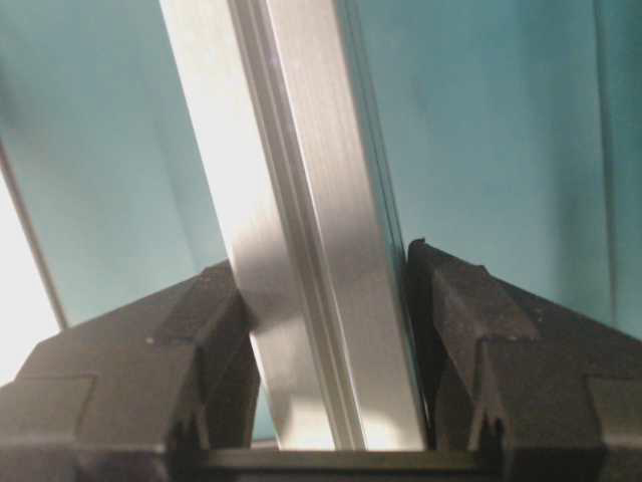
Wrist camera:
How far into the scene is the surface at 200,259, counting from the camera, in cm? Roughly 54.6 centimeters
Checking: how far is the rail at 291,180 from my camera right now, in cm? Roughly 11.9 centimeters
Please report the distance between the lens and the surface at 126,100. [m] Roughly 0.506 meters
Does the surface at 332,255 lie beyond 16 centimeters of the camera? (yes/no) No
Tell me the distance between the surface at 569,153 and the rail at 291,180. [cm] Roughly 40.7 centimeters
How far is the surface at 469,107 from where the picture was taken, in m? Roughly 0.477 meters
